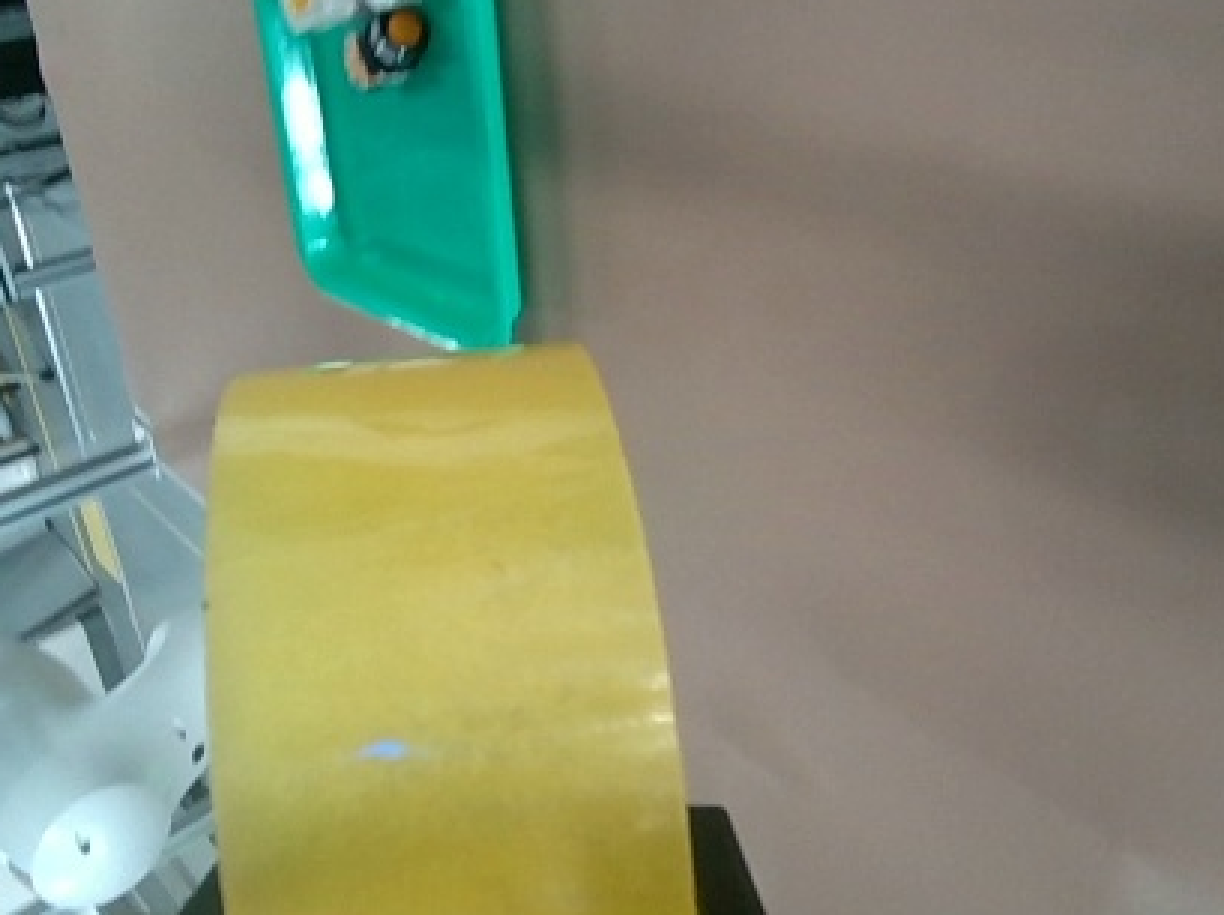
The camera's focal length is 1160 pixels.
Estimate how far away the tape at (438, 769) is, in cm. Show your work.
Real size ≈ 5.1 cm
Edges: (214, 781), (674, 718)
Size in the image = sqrt((674 - 214)^2 + (781 - 718)^2) = 464 px
Depth = focal length * real size / size in the image = 1160 * 5.1 / 464 = 12.8 cm
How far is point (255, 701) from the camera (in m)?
0.127
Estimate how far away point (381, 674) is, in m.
0.128
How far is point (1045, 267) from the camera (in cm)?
48.4
